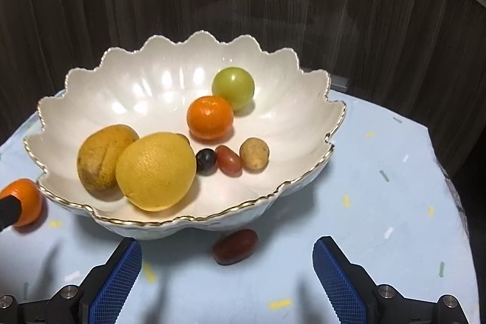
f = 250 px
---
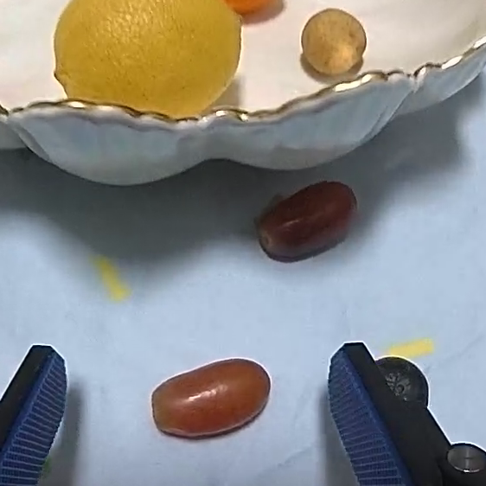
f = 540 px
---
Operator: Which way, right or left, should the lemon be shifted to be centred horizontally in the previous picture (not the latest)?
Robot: right
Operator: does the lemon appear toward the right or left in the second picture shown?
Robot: left
